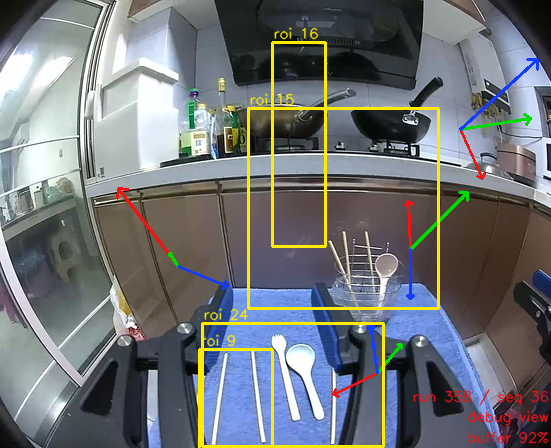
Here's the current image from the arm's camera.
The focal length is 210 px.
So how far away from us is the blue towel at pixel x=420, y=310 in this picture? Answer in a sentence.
From where the picture was taken, the blue towel at pixel x=420, y=310 is about 39.6 cm away.
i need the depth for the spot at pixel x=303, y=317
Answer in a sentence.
Seen from the camera, the spot at pixel x=303, y=317 lies at a depth of 44.8 cm.
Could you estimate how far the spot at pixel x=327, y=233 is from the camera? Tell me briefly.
The depth of the spot at pixel x=327, y=233 is 48.5 cm.
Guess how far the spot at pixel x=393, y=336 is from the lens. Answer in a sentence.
The distance from the camera to the spot at pixel x=393, y=336 is 35.0 cm.
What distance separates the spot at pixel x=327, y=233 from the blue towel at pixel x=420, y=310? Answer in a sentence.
The direct distance between the spot at pixel x=327, y=233 and the blue towel at pixel x=420, y=310 works out to 31.2 cm.
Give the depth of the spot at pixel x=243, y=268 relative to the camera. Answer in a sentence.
In camera coordinates, the spot at pixel x=243, y=268 has a depth of 55.3 cm.
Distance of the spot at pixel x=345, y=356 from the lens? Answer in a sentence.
Relative to the camera, the spot at pixel x=345, y=356 sits at a depth of 6.6 cm.
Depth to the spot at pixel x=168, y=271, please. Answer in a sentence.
The spot at pixel x=168, y=271 appears at a camera distance of 60.0 cm.
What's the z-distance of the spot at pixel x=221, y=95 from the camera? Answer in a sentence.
Along the camera's viewing axis, the spot at pixel x=221, y=95 is 69.5 cm out.
